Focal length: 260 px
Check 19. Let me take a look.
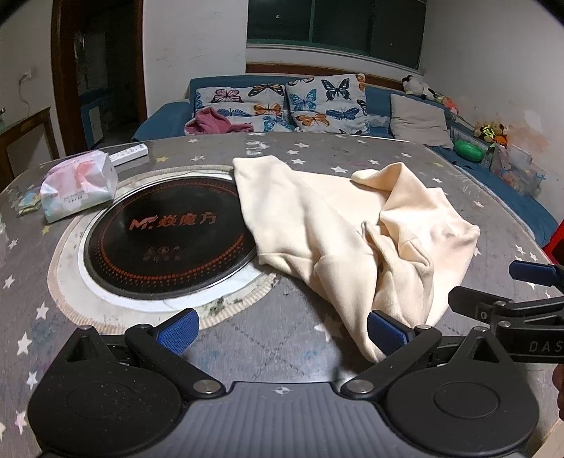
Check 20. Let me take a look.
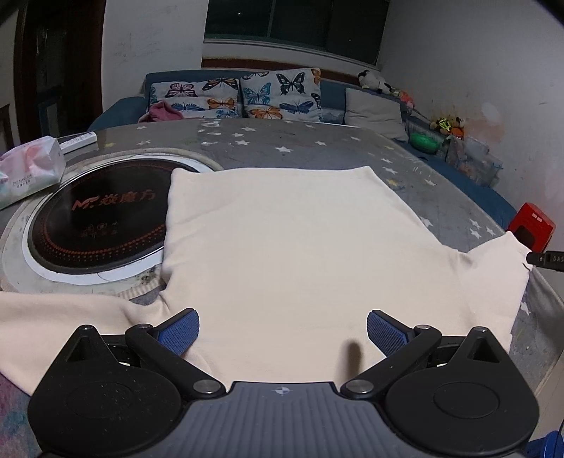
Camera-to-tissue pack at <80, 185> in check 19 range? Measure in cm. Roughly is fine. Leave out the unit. 27
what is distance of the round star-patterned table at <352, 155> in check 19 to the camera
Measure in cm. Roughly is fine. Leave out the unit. 48
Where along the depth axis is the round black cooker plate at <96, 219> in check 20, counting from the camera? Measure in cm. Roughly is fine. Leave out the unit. 23
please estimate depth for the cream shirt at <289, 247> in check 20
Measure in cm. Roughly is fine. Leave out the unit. 22
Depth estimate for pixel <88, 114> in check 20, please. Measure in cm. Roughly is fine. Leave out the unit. 231
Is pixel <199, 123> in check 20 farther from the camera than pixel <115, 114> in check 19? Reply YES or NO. NO
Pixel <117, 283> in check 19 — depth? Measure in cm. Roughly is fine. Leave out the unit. 22
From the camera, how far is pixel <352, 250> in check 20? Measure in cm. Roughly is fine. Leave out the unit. 23
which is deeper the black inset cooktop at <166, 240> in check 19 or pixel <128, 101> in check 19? pixel <128, 101> in check 19
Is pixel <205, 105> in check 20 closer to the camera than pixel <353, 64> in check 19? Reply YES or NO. YES
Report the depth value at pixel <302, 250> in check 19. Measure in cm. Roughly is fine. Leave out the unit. 23
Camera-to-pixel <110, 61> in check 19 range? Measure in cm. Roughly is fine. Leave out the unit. 227
